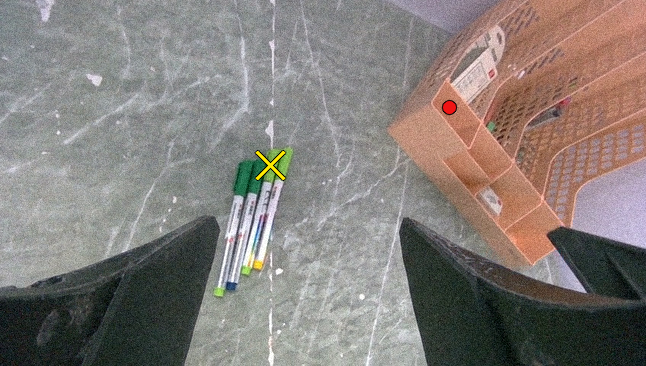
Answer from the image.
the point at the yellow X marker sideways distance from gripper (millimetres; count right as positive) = -54
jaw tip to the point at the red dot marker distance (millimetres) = 399
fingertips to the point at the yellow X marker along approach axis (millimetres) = 169
